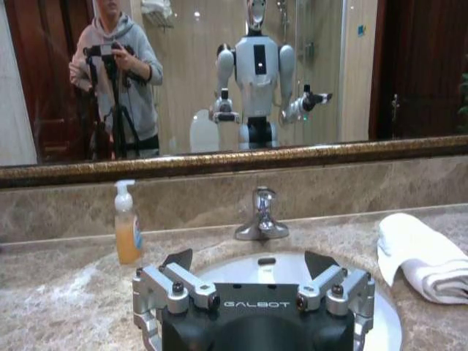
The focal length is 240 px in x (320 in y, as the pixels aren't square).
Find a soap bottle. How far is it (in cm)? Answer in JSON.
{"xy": [129, 240], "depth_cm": 54.2}
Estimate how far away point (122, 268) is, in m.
0.533
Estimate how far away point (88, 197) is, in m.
0.634
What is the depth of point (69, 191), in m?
0.630
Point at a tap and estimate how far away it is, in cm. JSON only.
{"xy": [262, 227], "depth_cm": 50.4}
